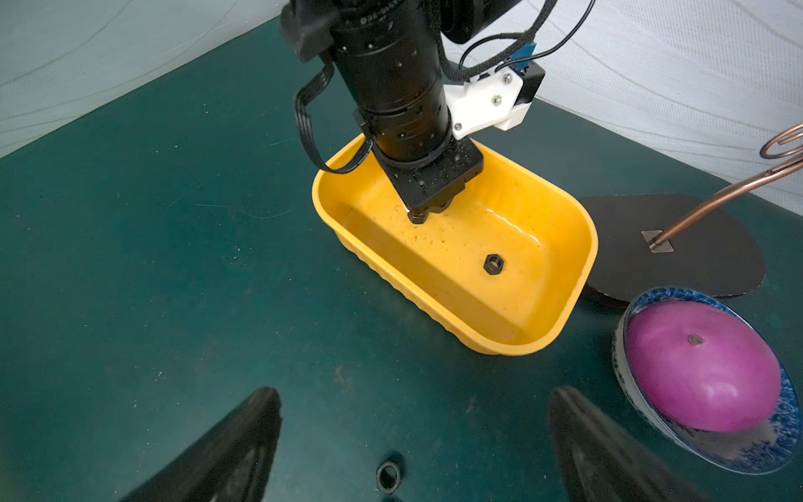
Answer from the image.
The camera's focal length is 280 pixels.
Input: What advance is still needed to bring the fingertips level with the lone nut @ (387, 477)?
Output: 0.056 m along the approach axis.
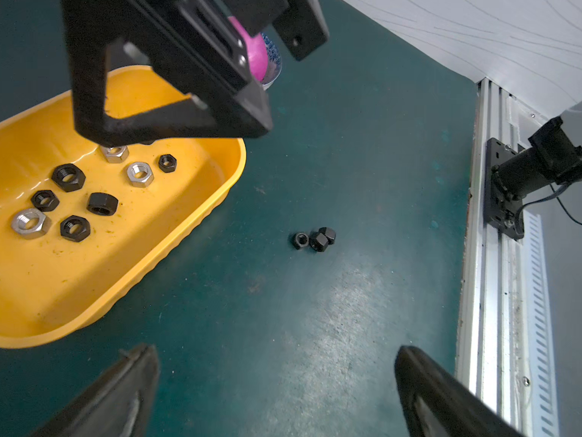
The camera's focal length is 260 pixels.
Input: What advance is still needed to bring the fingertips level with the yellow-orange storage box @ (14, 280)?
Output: 0.112 m along the approach axis.
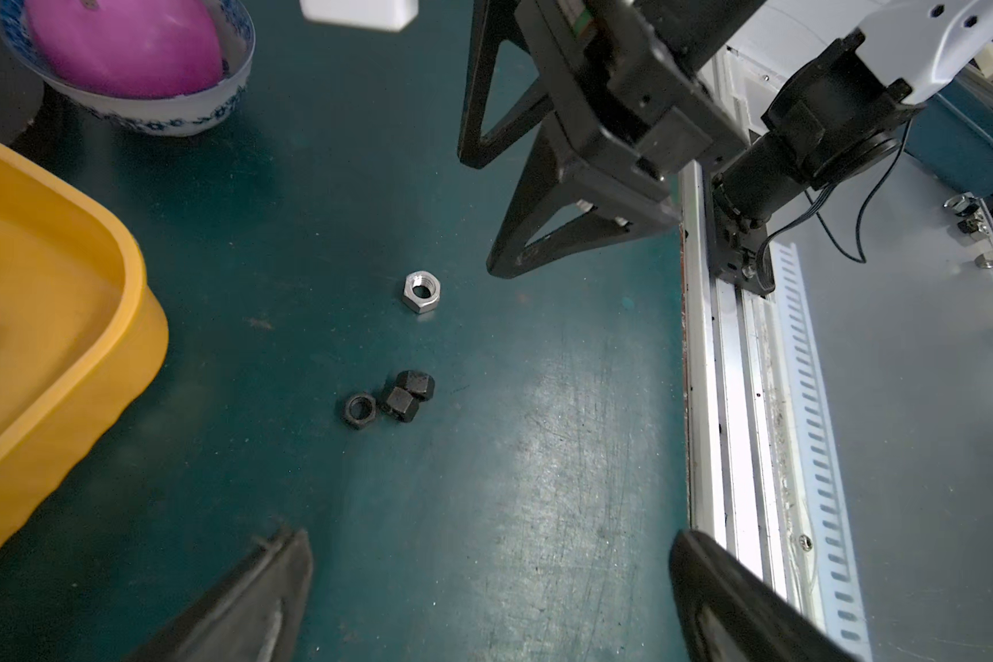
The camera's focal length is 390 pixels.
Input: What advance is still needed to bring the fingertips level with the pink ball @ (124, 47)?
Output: 0.163 m along the approach axis.
